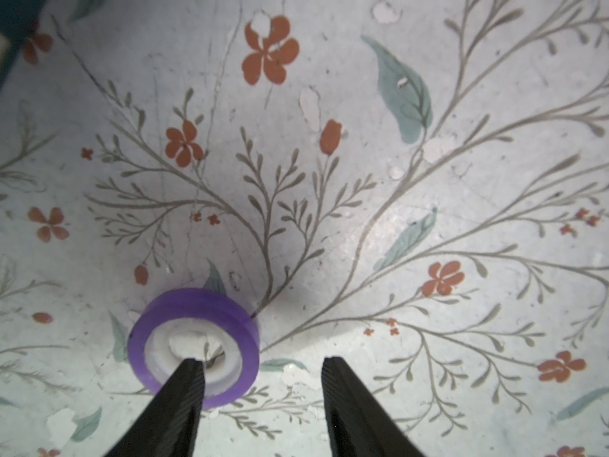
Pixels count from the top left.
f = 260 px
range to pixel x=561, y=44 ... 8.0 cm
camera range to pixel x=513, y=244 ... 10.1 cm
pixel x=200, y=82 camera depth ... 7.2 cm
